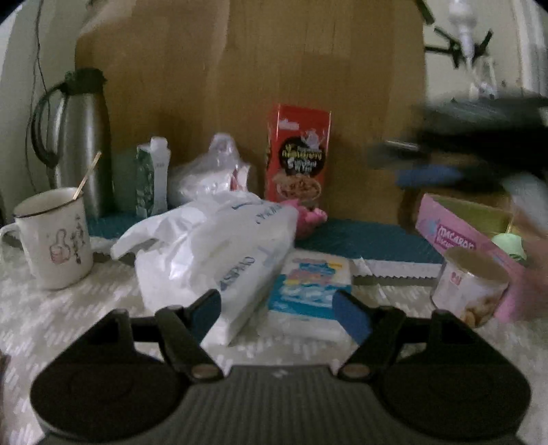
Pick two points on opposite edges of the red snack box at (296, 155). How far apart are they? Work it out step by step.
Actual size ≈ 8.8 cm
Edges: (267, 152), (326, 159)
Size in the image = √((326 - 267)² + (159 - 152)²) = 59 px
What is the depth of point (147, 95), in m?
0.40
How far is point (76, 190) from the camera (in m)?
0.21
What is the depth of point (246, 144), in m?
0.45
